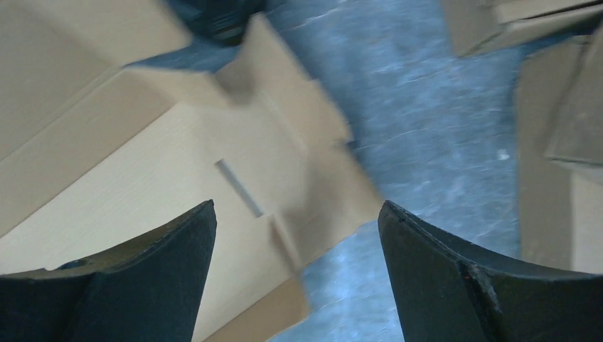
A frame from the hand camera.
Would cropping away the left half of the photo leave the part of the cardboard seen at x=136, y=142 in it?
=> no
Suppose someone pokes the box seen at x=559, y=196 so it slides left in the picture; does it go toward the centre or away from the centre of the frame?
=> toward the centre
